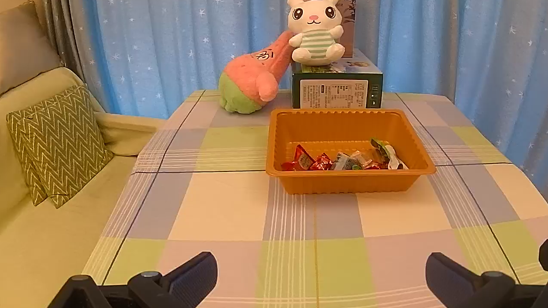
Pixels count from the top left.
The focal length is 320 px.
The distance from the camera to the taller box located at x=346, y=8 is 71.8 centimeters.
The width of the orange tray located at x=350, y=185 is 27.5 centimeters.
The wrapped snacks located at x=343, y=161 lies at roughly 57.8 centimeters from the camera.
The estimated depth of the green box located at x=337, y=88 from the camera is 69.8 centimeters.
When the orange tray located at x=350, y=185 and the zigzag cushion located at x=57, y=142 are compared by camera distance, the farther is the zigzag cushion.
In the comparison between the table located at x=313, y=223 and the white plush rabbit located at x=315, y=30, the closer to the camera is the table.
